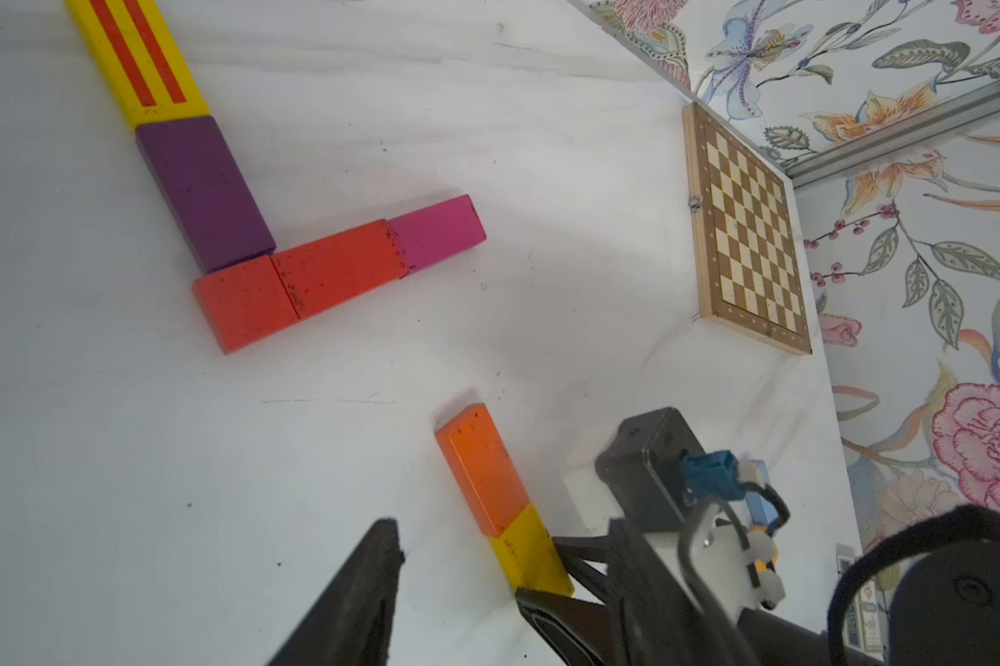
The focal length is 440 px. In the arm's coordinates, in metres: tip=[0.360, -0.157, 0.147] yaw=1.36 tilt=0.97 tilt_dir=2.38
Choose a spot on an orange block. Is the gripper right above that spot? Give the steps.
Orange block: at (469, 440)
Going straight down, the gripper lands at: (321, 496)
Gap right in the picture ≈ 0.068 m
Gap up in the picture ≈ 0.023 m
Picture right, in the arm's axes = (cos(yaw), sin(yaw)) = (cos(1.36), sin(1.36)) = (0.209, 0.978)
Picture up, in the arm's axes = (-sin(yaw), cos(yaw)) = (-0.978, 0.209)
Move = gap right × picture right + gap up × picture up = 0.068 × (0.209, 0.978) + 0.023 × (-0.978, 0.209) = (-0.008, 0.071) m
Goal = tip + move = (0.360, -0.157) + (-0.008, 0.071) = (0.352, -0.086) m
Length of the move = √((-0.008)² + 0.071²) = 0.071 m
Lined up (within 0.02 m)? 0.071 ≥ 0.02, so no
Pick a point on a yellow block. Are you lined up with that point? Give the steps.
Yellow block: at (117, 16)
Going straight down, the gripper lands at: (321, 496)
Gap right in the picture ≈ -0.105 m
Gap up in the picture ≈ 0.173 m
Picture right, in the arm's axes = (cos(yaw), sin(yaw)) = (cos(1.36), sin(1.36)) = (0.209, 0.978)
Picture up, in the arm's axes = (-sin(yaw), cos(yaw)) = (-0.978, 0.209)
Move = gap right × picture right + gap up × picture up = -0.105 × (0.209, 0.978) + 0.173 × (-0.978, 0.209) = (-0.191, -0.067) m
Goal = tip + move = (0.360, -0.157) + (-0.191, -0.067) = (0.169, -0.224) m
Length of the move = √((-0.191)² + (-0.067)²) = 0.202 m
Lined up (within 0.02 m)? 0.202 ≥ 0.02, so no
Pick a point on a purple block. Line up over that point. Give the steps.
Purple block: at (186, 152)
Going straight down, the gripper lands at: (321, 496)
Gap right in the picture ≈ -0.074 m
Gap up in the picture ≈ 0.127 m
Picture right, in the arm's axes = (cos(yaw), sin(yaw)) = (cos(1.36), sin(1.36)) = (0.209, 0.978)
Picture up, in the arm's axes = (-sin(yaw), cos(yaw)) = (-0.978, 0.209)
Move = gap right × picture right + gap up × picture up = -0.074 × (0.209, 0.978) + 0.127 × (-0.978, 0.209) = (-0.140, -0.046) m
Goal = tip + move = (0.360, -0.157) + (-0.140, -0.046) = (0.220, -0.203) m
Length of the move = √((-0.140)² + (-0.046)²) = 0.147 m
Lined up before moving (within 0.02 m)? 0.147 ≥ 0.02, so no
